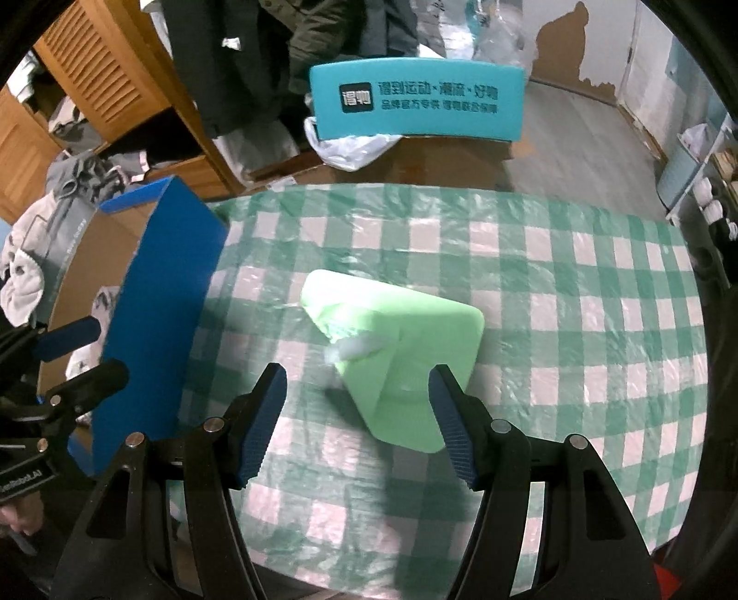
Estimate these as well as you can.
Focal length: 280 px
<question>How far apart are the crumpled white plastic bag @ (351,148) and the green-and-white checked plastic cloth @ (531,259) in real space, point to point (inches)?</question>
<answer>~13.1 inches.</answer>
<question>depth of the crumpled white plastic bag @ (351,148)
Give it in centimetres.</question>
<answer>~42.6 centimetres.</answer>
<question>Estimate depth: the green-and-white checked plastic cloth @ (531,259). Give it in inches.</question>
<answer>~9.5 inches.</answer>
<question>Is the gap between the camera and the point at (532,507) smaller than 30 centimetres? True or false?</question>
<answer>True.</answer>
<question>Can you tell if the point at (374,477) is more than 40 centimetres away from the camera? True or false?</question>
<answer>False.</answer>
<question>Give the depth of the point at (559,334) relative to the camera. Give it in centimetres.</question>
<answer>~21.6 centimetres.</answer>
